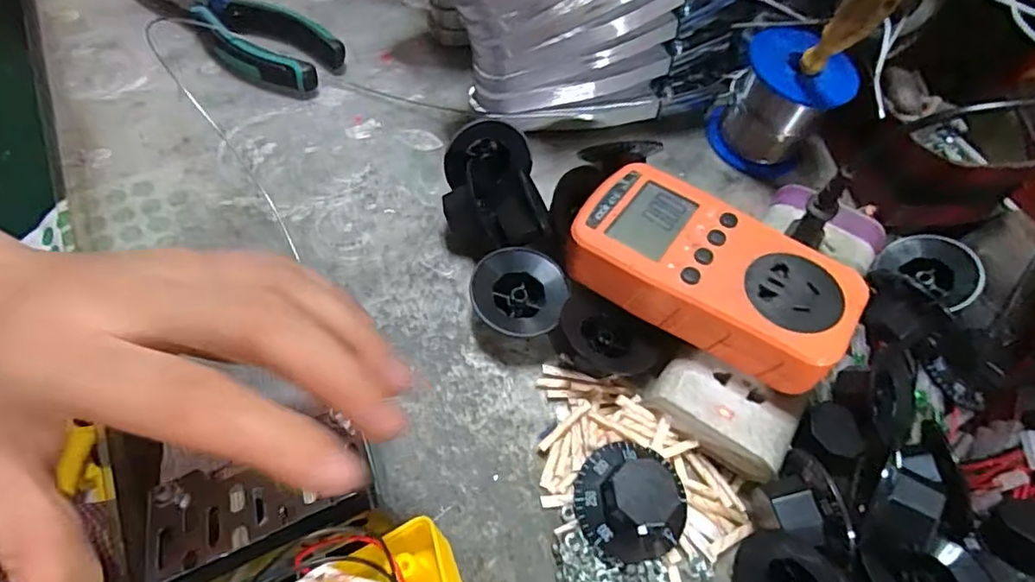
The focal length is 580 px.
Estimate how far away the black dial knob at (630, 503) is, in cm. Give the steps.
Opposite edges: (630, 442), (630, 564)
Actual span ~ 5.1 cm
Apparent span = 564 - 442 = 122 px
Distance = focal length * actual span / apparent span = 580 * 5.1 / 122 = 24.2 cm
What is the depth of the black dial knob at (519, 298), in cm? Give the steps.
Opposite edges: (469, 292), (569, 292)
Actual span ~ 5.0 cm
Apparent span = 569 - 469 = 100 px
Distance = focal length * actual span / apparent span = 580 * 5.0 / 100 = 29.0 cm
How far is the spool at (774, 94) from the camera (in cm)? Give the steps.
Opposite edges: (816, 34), (725, 163)
Actual span ~ 10.1 cm
Apparent span = sqrt((816 - 725)**2 + (163 - 34)**2) = 158 px
Distance = focal length * actual span / apparent span = 580 * 10.1 / 158 = 37.1 cm
